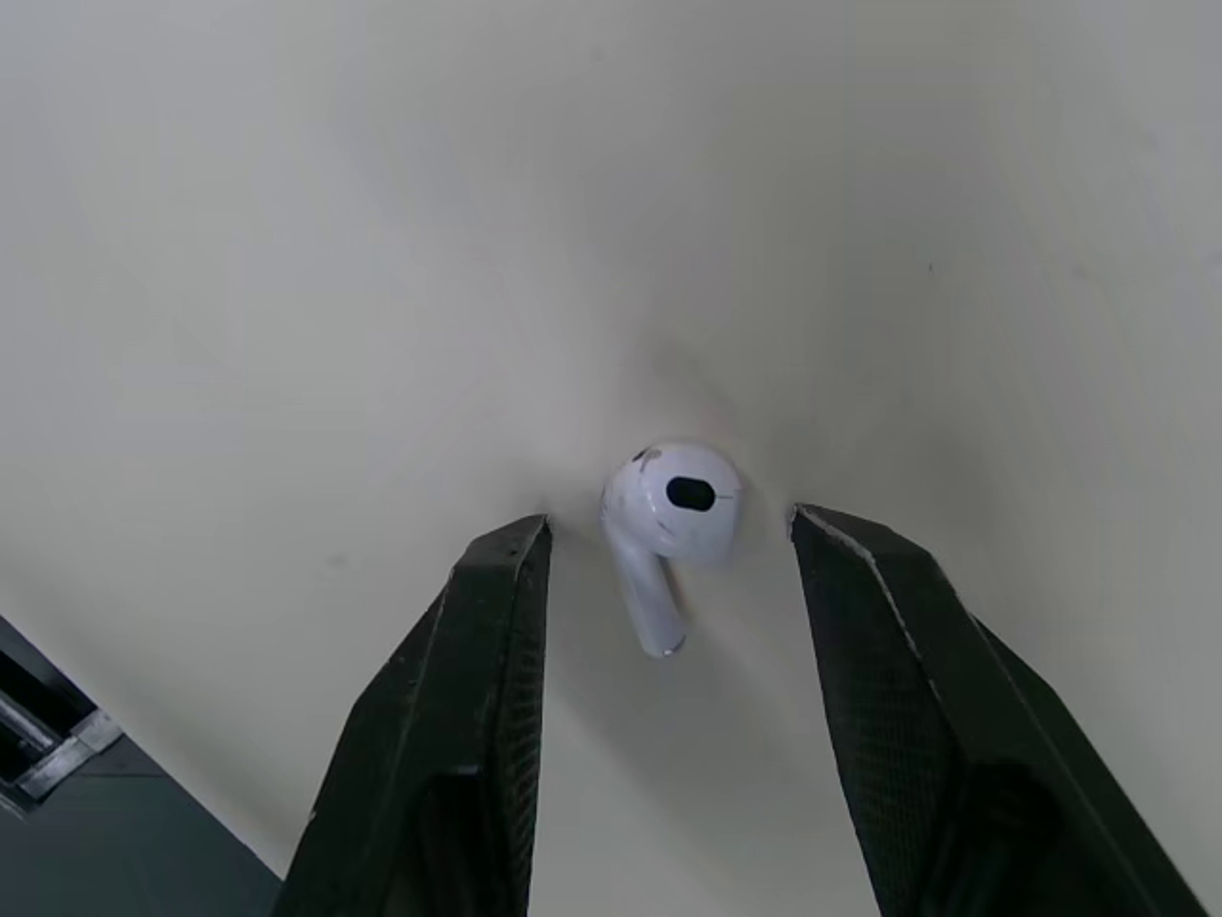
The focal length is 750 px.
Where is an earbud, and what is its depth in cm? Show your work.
Position in the image: (673, 501)
Opposite edges: (626, 599), (703, 447)
Apparent size = √((703 - 626)² + (599 - 447)²) = 170 px
Real size ≈ 2.4 cm
Distance from the camera = focal length × real size / apparent size = 750 × 2.4 / 170 = 10.6 cm
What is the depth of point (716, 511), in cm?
9.8
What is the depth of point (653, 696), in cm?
10.8
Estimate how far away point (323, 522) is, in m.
0.104
